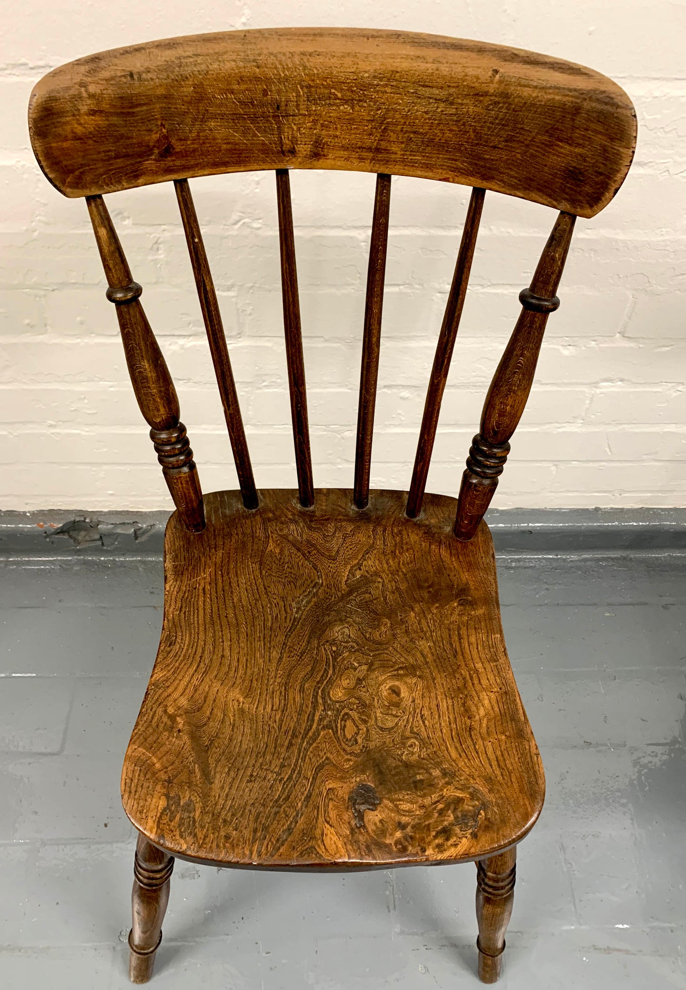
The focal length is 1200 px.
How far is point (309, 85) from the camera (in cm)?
94.6
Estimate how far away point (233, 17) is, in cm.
110.8
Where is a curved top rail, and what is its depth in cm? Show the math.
Location: (336, 112)
Opposite edges: (29, 107), (634, 122)
Size in the image = √((634 - 29)² + (122 - 107)²) = 605 px
Real size ≈ 47.5 cm
Depth = focal length · real size / size in the image = 1200 · 47.5 / 605 = 94.2 cm
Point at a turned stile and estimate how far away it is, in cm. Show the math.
Location: (149, 371)
Opposite edges: (92, 196), (196, 532)
Size in the image = √((196 - 92)² + (532 - 196)²) = 352 px
Real size ≈ 30.7 cm
Depth = focal length · real size / size in the image = 1200 · 30.7 / 352 = 104.7 cm
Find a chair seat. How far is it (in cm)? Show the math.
Location: (330, 691)
Opposite edges: (161, 641), (538, 756)
Size in the image = √((538 - 161)² + (756 - 641)²) = 394 px
Real size ≈ 33.1 cm
Depth = focal length · real size / size in the image = 1200 · 33.1 / 394 = 100.8 cm
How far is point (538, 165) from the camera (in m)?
0.960
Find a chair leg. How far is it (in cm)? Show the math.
Location: (147, 908)
Opposite edges: (139, 981), (151, 843)
Size in the image = √((151 - 139)² + (981 - 843)²) = 139 px
Real size ≈ 12.7 cm
Depth = focal length · real size / size in the image = 1200 · 12.7 / 139 = 109.6 cm
